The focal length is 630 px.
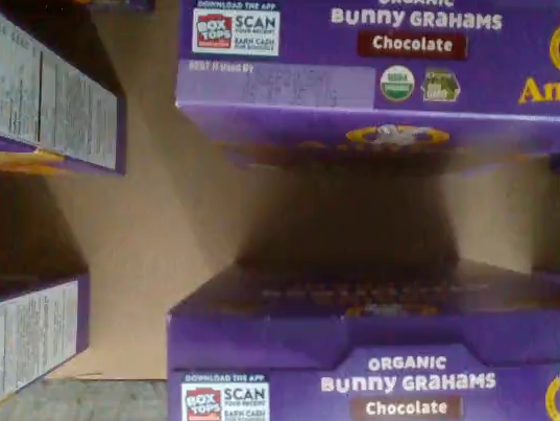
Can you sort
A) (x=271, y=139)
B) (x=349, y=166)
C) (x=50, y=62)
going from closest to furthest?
(x=271, y=139)
(x=50, y=62)
(x=349, y=166)

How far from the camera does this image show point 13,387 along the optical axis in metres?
0.279

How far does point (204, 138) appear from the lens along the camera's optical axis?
1.250 feet

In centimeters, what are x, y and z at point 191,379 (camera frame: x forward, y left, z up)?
(17.7, 2.5, -4.7)

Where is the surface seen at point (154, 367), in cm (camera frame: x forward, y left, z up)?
(38.2, 7.5, -9.4)

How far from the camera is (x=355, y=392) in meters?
0.174

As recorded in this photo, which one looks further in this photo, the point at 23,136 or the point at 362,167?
the point at 362,167

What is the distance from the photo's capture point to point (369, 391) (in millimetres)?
174

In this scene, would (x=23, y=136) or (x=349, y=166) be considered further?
(x=349, y=166)

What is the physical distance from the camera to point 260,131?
215 mm

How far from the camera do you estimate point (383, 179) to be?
379 mm

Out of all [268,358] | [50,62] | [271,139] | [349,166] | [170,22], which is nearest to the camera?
[268,358]

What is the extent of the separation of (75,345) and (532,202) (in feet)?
0.918

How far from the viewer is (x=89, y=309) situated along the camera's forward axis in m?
0.380

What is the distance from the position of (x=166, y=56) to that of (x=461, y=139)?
0.223m

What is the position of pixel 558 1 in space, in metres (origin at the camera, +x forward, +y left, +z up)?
(0.178, -0.079, 0.059)

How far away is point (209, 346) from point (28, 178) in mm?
248

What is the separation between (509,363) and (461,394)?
0.016 meters

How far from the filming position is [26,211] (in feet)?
1.250

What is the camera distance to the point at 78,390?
45.1cm

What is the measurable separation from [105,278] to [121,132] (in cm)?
8.8

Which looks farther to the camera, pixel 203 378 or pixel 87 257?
pixel 87 257

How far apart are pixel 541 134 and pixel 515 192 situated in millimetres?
188
